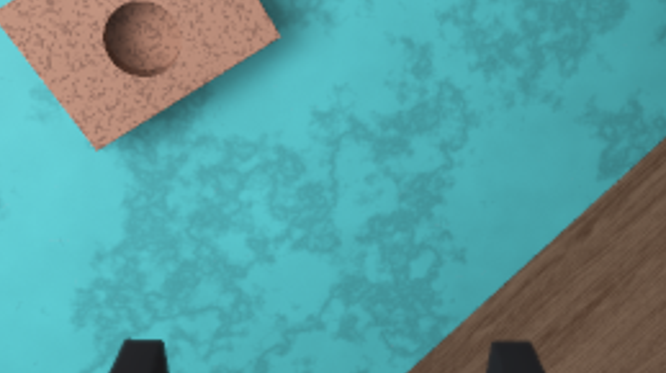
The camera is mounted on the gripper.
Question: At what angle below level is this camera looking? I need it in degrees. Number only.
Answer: 66

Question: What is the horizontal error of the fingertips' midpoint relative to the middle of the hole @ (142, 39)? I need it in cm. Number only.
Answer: 5.7

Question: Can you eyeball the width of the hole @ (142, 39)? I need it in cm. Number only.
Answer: 3.7

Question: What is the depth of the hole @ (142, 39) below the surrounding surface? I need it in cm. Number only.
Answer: 1.8

